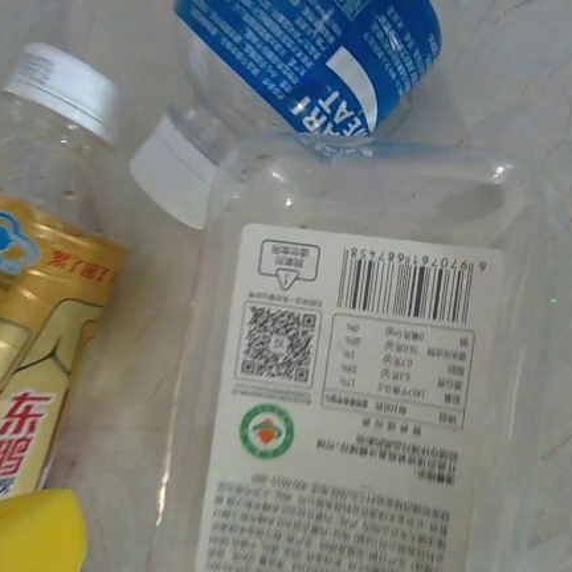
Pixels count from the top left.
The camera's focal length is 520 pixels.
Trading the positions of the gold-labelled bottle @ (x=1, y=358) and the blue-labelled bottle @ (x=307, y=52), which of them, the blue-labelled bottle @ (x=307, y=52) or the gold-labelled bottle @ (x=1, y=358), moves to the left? The blue-labelled bottle
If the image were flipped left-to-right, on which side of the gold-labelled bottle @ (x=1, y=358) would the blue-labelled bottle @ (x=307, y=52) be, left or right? Left
